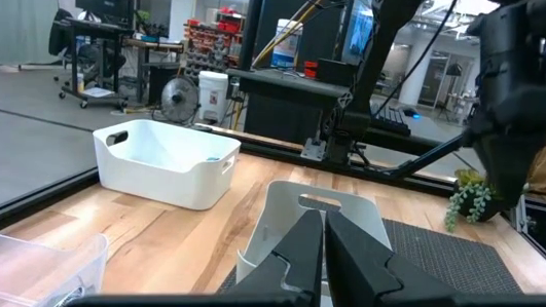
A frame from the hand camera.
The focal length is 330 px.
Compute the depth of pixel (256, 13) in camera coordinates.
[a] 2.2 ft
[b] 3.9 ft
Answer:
[b] 3.9 ft
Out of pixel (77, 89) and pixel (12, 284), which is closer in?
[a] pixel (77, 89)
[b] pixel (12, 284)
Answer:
[b] pixel (12, 284)
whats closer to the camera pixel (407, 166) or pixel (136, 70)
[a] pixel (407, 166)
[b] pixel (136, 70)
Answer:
[a] pixel (407, 166)
